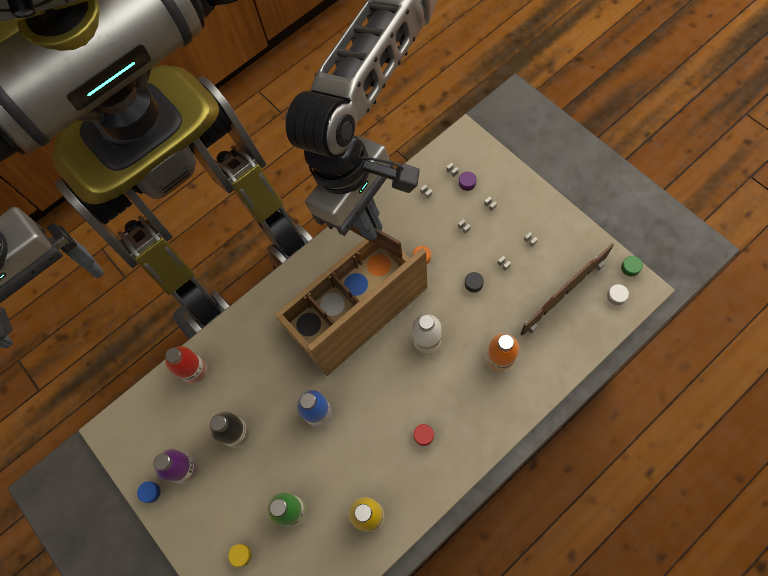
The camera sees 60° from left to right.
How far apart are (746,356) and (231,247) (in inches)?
60.09

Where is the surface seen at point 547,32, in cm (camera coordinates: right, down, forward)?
(56.3, -88.0, 227.5)

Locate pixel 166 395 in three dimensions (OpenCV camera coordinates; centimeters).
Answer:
(-33.4, 16.5, 101.5)

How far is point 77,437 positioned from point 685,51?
2153 millimetres

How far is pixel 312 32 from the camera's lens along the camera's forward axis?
235.1 centimetres

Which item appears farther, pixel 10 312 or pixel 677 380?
pixel 10 312

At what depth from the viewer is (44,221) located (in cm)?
214.5

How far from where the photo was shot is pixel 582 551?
1671mm

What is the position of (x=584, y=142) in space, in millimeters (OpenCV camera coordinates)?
(344, -250, 1133)

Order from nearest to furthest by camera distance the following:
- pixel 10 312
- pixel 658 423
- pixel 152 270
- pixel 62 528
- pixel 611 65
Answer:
1. pixel 62 528
2. pixel 152 270
3. pixel 658 423
4. pixel 10 312
5. pixel 611 65

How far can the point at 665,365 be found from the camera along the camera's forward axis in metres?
1.827

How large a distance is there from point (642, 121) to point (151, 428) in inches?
70.46

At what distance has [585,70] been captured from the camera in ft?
7.239

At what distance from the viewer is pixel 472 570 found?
5.491ft

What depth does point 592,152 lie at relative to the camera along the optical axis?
112.5 cm

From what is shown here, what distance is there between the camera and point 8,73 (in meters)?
0.802

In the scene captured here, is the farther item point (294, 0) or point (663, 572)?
point (294, 0)

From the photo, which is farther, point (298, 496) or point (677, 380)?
point (677, 380)

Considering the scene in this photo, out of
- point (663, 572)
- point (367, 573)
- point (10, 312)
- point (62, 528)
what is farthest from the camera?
point (10, 312)

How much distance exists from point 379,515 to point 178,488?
0.310m

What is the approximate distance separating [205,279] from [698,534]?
153.1cm

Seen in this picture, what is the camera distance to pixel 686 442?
174.9 centimetres

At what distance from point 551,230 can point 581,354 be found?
20.9 centimetres
